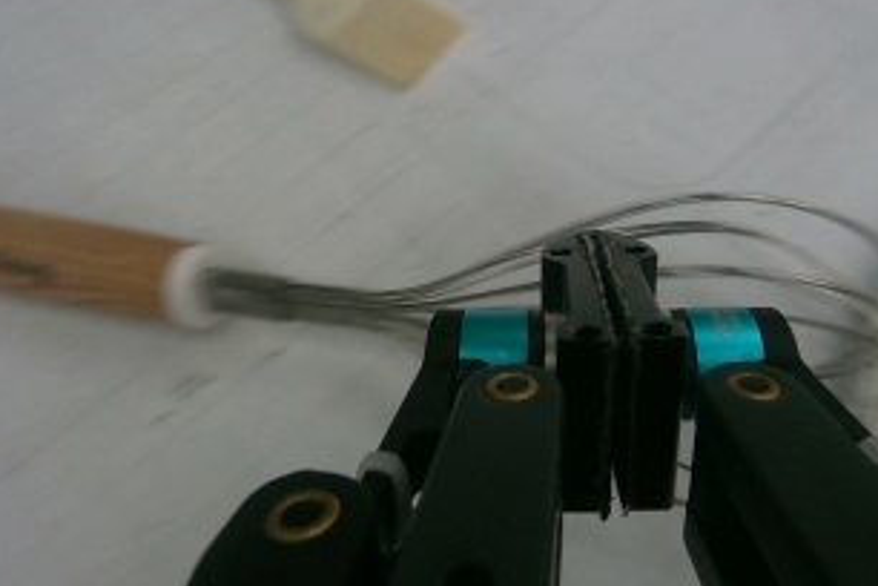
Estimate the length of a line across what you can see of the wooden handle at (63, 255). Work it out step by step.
Physical span: about 2.0 cm
Endpoints: (56, 299), (70, 222)
Span in the image = sqrt((70 - 56)^2 + (299 - 222)^2) = 78 px
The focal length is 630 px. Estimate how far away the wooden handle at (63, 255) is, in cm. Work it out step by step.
Distance from the camera = focal length * physical span / span in the image = 630 * 2.0 / 78 = 16.2 cm
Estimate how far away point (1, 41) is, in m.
0.206
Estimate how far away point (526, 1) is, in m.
0.205
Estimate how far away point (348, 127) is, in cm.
18.4
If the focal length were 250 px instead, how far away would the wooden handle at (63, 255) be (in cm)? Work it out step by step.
Distance from the camera = focal length * physical span / span in the image = 250 * 2.0 / 78 = 6.4 cm
